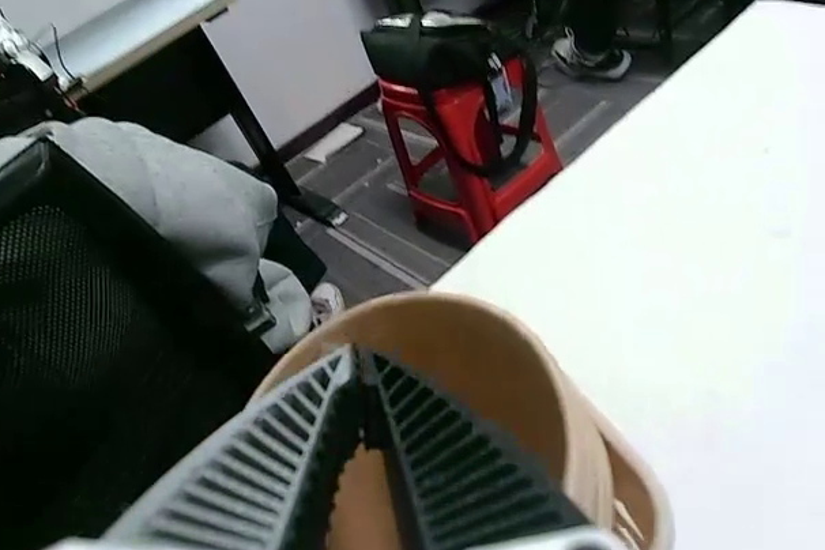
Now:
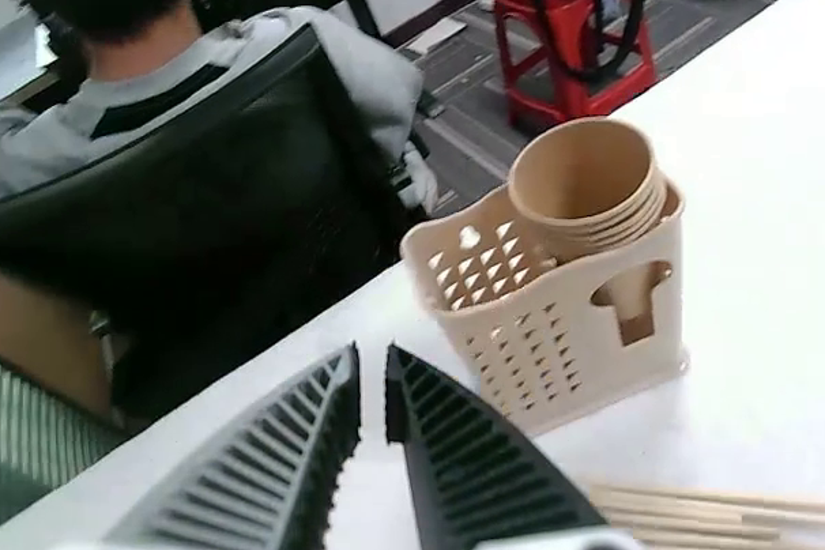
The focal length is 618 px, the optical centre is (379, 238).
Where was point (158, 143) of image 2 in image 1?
out of view
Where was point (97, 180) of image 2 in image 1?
out of view
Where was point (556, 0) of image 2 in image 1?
[444, 96]
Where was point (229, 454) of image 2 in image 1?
on the gripper
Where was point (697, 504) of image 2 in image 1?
out of view
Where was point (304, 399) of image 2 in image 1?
on the gripper
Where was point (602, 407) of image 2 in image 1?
out of view
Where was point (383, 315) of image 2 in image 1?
out of view
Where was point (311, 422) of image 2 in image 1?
on the gripper
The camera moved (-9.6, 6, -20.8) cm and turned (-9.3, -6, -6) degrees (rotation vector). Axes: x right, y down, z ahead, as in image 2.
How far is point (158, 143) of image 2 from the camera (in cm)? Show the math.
Same point in image 1: out of view, so can't triangulate
Depth ≈ 61.5 cm
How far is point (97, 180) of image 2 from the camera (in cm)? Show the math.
Same point in image 1: out of view, so can't triangulate
Depth ≈ 61.3 cm
